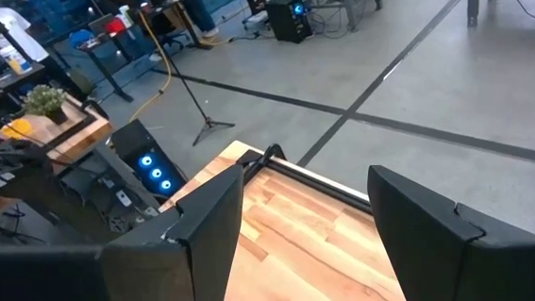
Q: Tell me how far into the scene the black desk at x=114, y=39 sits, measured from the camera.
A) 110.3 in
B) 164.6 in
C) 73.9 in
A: B) 164.6 in
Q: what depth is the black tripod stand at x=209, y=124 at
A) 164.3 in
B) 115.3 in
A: B) 115.3 in
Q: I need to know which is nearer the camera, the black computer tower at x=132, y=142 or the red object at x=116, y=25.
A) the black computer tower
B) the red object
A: A) the black computer tower
